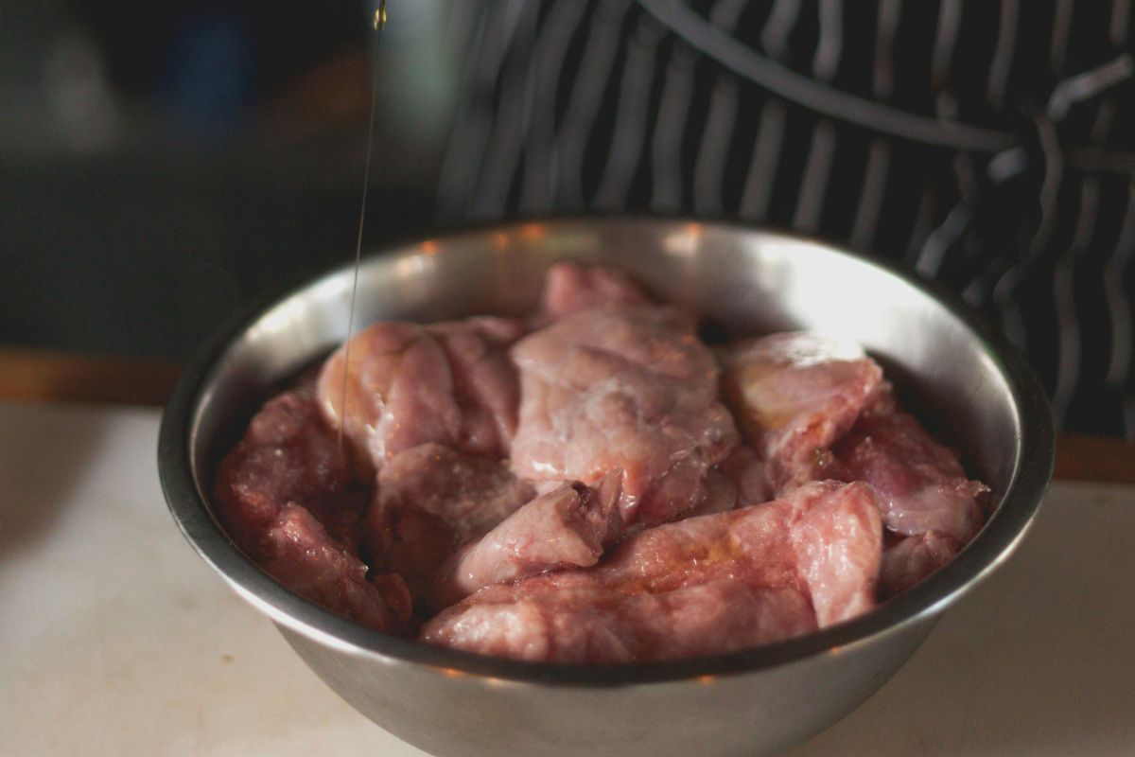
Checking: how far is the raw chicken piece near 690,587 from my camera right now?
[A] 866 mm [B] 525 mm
[B]
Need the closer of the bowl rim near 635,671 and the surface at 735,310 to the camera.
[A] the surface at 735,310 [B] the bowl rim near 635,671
[B]
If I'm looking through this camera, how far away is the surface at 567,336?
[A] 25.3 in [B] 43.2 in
[A]
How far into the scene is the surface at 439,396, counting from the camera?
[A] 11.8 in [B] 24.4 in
[B]
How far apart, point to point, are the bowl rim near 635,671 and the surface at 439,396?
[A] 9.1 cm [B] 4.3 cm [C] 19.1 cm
[C]
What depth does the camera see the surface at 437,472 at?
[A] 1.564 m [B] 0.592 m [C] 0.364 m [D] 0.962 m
[B]
